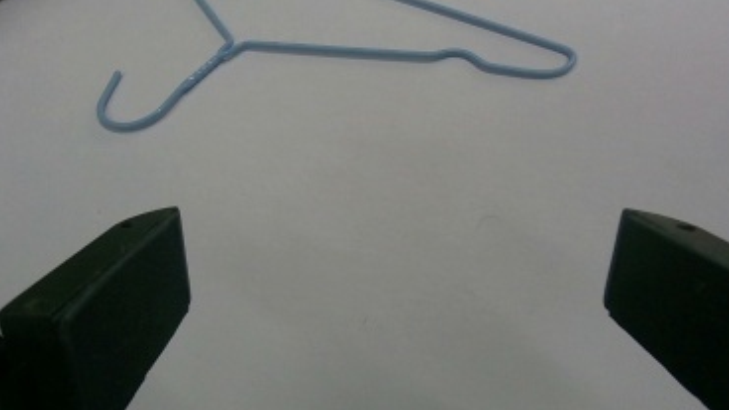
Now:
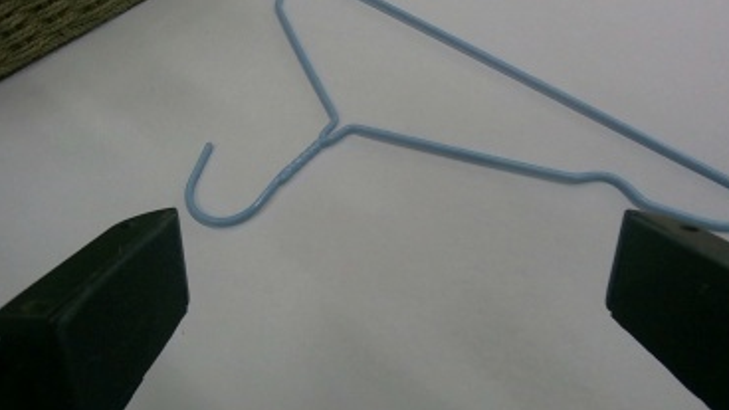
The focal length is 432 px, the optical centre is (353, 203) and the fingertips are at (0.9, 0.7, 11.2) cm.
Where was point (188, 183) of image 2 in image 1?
[99, 103]
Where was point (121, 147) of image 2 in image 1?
[35, 85]
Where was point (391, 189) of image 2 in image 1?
[281, 84]
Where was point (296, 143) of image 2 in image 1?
[196, 62]
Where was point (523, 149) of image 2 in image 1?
[390, 42]
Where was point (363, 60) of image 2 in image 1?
out of view
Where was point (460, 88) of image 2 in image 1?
[336, 6]
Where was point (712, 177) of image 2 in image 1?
[535, 42]
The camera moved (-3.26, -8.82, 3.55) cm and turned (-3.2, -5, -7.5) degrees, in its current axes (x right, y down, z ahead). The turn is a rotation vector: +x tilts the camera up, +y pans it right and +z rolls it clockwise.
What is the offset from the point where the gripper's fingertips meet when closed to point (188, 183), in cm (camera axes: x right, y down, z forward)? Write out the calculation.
Same point in image 1: (99, 103)
Lens distortion: small
Corrected for the turn = (99, 103) rotated by (3.2, 5, 7.5) degrees = (160, 53)
Disparity in y = 53 - 183 = -130 px
Pixels from centre = 53 - 203 = -150 px
Depth = (focal length * move down - pixels from centre * move ahead) / disparity = (432 * (-8.82) - (-150) * 3.55) / (-130) = (-3810.24 - (-532.5)) / (-130) = -3277.74 / (-130) = 25.2 cm
Right of the camera = (x - centre x) * depth / focal length = (188 - 353) * 25.2 / 432 = -9.6 cm
Down from the camera = (y - centre y) * depth / focal length = (183 - 203) * 25.2 / 432 = -1.2 cm
From the fingertips = (right, down, depth) - fingertips = (-9.6, -1.2, 25.2) - (0.9, 0.7, 11.2) = (-10.5, -1.9, 14.0) cm
Is that point where the fingertips would close? no
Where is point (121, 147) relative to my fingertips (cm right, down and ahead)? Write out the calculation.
Same point in image 1: (35, 85)
Lens distortion: small
Corrected for the turn = (35, 85) rotated by (3.2, 5, 7.5) degrees = (103, 29)
Disparity in y = 29 - 147 = -118 px
Pixels from centre = 29 - 203 = -174 px
Depth = (focal length * move down - pixels from centre * move ahead) / disparity = (432 * (-8.82) - (-174) * 3.55) / (-118) = (-3810.24 - (-617.7)) / (-118) = -3192.54 / (-118) = 27.1 cm
Right of the camera = (x - centre x) * depth / focal length = (121 - 353) * 27.1 / 432 = -14.6 cm
Down from the camera = (y - centre y) * depth / focal length = (147 - 203) * 27.1 / 432 = -3.5 cm
From the fingertips = (right, down, depth) - fingertips = (-14.6, -3.5, 27.1) - (0.9, 0.7, 11.2) = (-15.5, -4.2, 15.9) cm
Is that point where the fingertips would close? no
